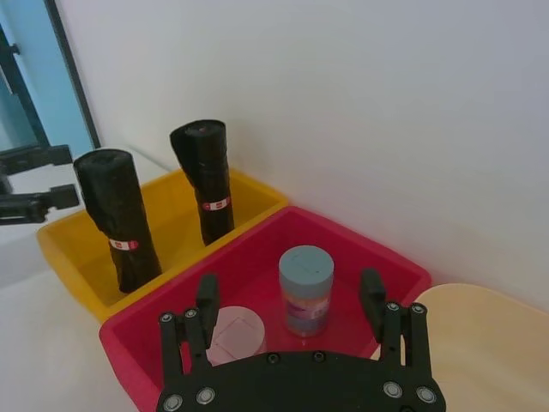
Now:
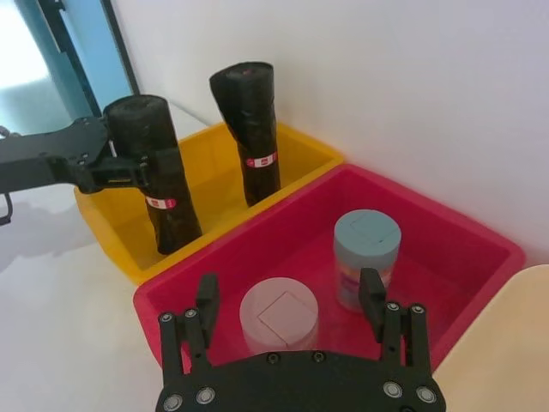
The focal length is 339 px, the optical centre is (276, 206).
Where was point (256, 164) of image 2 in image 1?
[212, 207]
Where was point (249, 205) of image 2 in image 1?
[205, 244]
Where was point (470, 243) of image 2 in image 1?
[391, 270]
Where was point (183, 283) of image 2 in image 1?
[146, 317]
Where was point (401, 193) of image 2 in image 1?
[335, 230]
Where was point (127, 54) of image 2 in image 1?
[86, 101]
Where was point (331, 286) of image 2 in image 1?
[280, 314]
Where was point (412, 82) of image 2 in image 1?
[338, 141]
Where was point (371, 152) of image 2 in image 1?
[311, 195]
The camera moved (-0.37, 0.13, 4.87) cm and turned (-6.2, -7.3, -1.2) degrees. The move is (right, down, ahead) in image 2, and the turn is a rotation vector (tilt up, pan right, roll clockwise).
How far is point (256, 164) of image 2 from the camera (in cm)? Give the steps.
In image 1: (212, 207)
Lens distortion: small
Without the rotation = (212, 207) rotated by (6.2, 7.3, 1.2) degrees = (256, 170)
Shift in y = 170 - 164 = 6 px, too small to triangulate
Depth ≈ 35.3 cm
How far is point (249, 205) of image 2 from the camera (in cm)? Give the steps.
In image 1: (205, 244)
Lens distortion: small
Without the rotation = (205, 244) rotated by (6.2, 7.3, 1.2) degrees = (249, 206)
Shift in y = 206 - 205 = 1 px, too small to triangulate
Depth ≈ 39.9 cm
